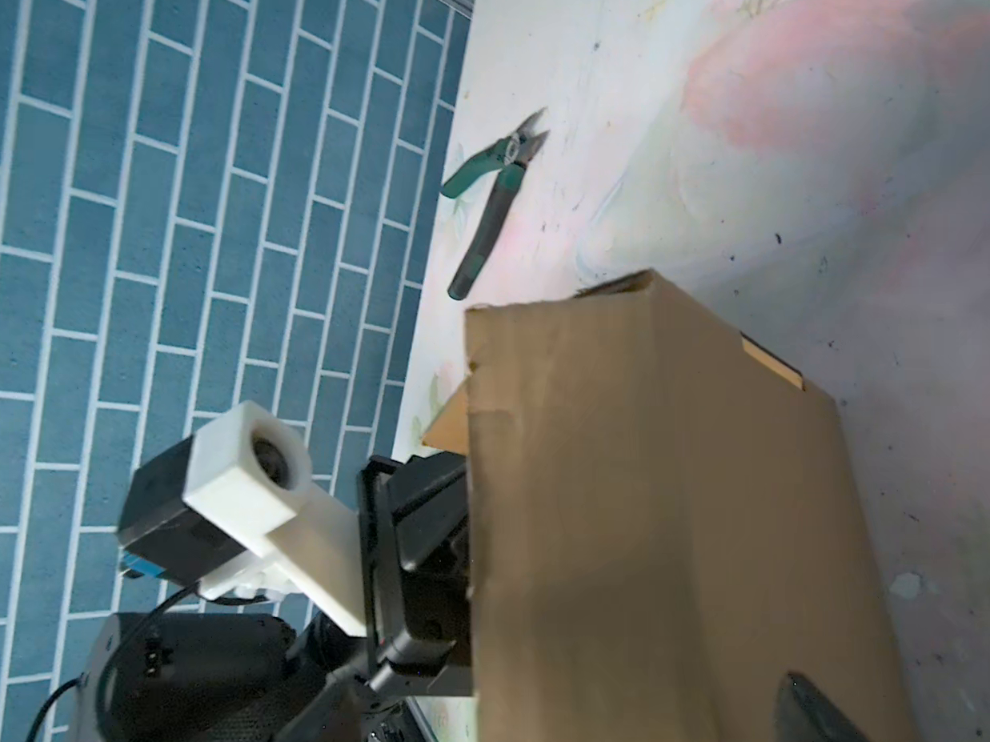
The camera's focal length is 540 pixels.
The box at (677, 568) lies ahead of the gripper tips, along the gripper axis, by 0.02 m.
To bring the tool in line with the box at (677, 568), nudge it right.
